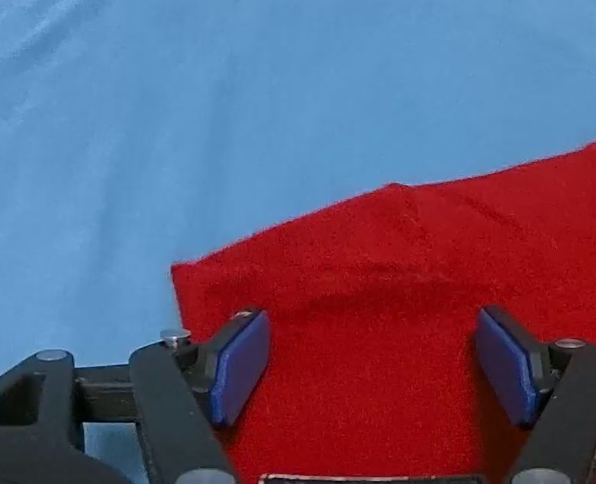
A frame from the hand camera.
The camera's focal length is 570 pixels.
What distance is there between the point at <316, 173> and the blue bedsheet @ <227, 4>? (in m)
0.151
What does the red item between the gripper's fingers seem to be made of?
It seems to be made of soft fabric.
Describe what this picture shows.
A black gripper with two blue-padded fingers is held open over a red cloth lying on a light blue cloth surface.
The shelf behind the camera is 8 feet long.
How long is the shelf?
8 feet
